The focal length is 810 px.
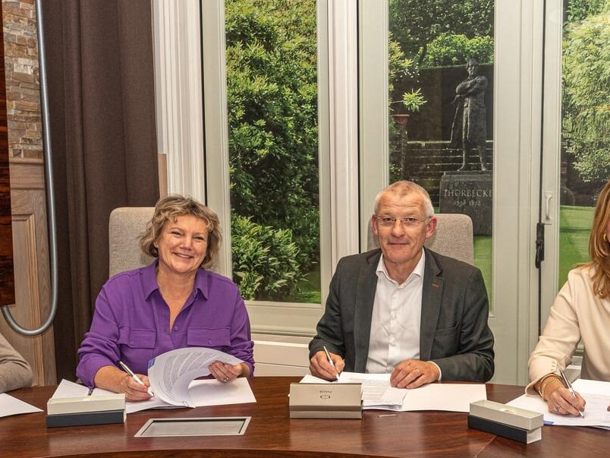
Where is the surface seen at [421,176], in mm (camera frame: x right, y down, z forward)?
(515, -228, 3506)

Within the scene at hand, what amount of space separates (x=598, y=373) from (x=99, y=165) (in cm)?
257

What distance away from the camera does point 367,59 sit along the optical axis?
358 cm

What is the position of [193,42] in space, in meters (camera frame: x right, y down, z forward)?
(-0.51, -0.87, 3.94)

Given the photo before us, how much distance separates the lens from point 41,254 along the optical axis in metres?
4.05

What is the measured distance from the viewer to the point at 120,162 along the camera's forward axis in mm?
3912

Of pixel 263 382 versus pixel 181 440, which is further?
pixel 263 382

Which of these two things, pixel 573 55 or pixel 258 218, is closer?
pixel 573 55

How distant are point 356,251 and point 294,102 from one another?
2.47ft

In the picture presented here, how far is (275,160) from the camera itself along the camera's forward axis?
3850 mm

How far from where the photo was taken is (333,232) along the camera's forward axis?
3682 mm

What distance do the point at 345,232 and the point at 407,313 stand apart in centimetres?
130

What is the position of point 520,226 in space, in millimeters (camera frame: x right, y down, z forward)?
(902, -10, 3290)

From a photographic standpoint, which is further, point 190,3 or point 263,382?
point 190,3

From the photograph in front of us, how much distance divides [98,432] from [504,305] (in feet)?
6.90

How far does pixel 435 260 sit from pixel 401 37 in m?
1.49

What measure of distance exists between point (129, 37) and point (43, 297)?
1295 mm

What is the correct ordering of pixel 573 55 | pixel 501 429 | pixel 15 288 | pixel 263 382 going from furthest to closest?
pixel 15 288
pixel 573 55
pixel 263 382
pixel 501 429

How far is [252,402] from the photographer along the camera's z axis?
1847 mm

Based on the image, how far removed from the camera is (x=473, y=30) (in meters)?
3.36

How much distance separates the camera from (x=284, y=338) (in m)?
3.83

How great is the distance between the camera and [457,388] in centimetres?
187

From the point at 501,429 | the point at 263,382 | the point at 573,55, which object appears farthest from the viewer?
the point at 573,55
